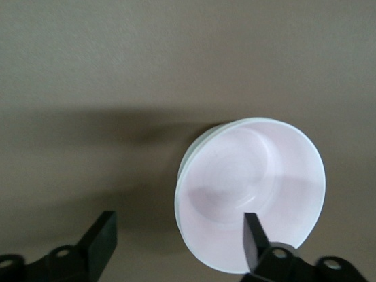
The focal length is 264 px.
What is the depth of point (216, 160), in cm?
23.1
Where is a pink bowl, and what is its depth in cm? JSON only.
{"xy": [249, 187], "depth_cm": 24.5}
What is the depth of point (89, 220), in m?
0.217
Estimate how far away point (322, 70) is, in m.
0.258
